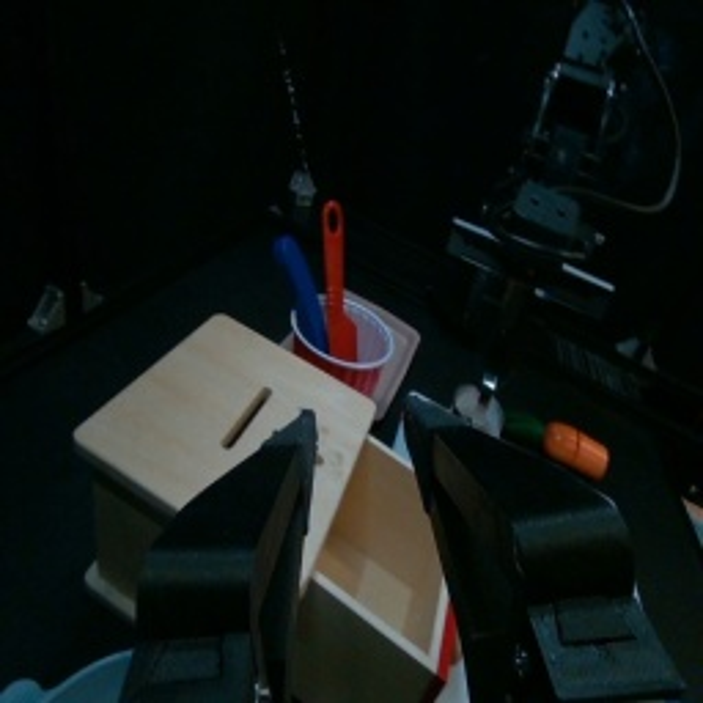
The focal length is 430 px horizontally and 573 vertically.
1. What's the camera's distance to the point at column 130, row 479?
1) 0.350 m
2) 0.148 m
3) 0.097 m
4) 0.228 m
4
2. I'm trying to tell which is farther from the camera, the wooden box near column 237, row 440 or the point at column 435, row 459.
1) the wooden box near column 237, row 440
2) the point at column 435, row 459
1
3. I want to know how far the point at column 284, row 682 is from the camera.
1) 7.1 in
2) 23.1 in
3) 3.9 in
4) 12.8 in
3
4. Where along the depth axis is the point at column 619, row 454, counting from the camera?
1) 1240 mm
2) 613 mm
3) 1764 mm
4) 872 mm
2
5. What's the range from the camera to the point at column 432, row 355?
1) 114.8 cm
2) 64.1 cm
2
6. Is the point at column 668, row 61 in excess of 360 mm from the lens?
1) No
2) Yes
2
